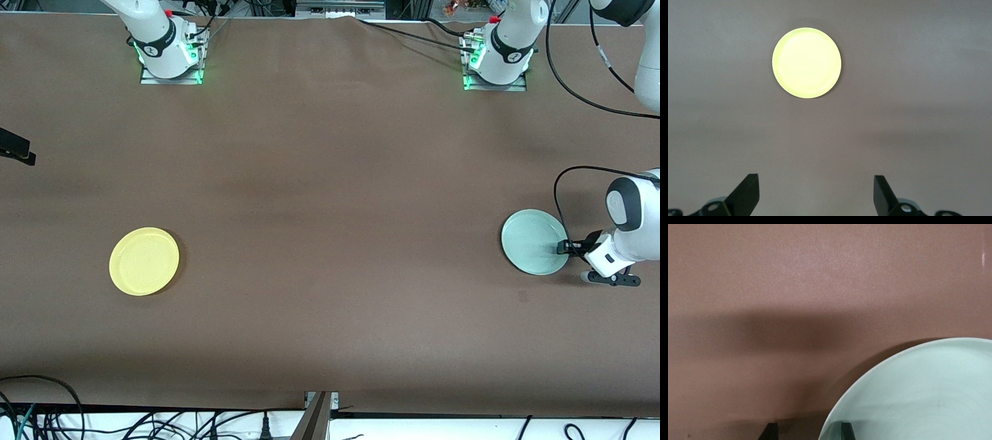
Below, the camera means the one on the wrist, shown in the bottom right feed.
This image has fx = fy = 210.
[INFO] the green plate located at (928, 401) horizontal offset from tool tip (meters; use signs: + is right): +0.086
